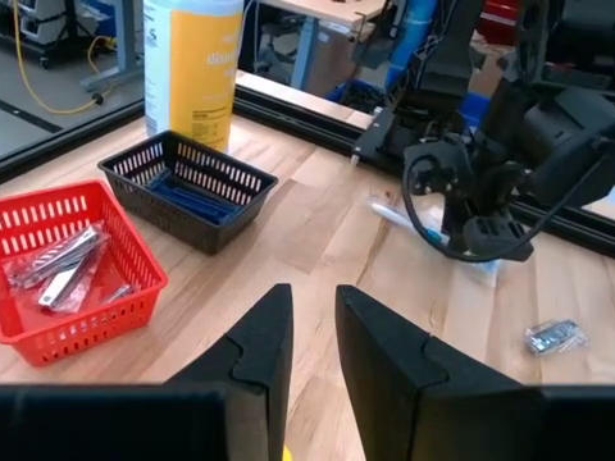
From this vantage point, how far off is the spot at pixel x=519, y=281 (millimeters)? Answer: The estimated depth of the spot at pixel x=519, y=281 from the camera is 490 millimeters.
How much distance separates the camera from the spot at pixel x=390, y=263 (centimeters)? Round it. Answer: The range from the camera to the spot at pixel x=390, y=263 is 46 centimeters.
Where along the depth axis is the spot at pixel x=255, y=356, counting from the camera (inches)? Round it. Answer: The depth of the spot at pixel x=255, y=356 is 3 inches.
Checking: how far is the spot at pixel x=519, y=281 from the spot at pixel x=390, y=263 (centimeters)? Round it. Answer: A string stretched from the spot at pixel x=519, y=281 to the spot at pixel x=390, y=263 would measure 16 centimeters.
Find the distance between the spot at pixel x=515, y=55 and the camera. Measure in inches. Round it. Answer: In this image, the depth of the spot at pixel x=515, y=55 is roughly 14 inches.
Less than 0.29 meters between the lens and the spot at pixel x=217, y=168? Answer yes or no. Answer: no
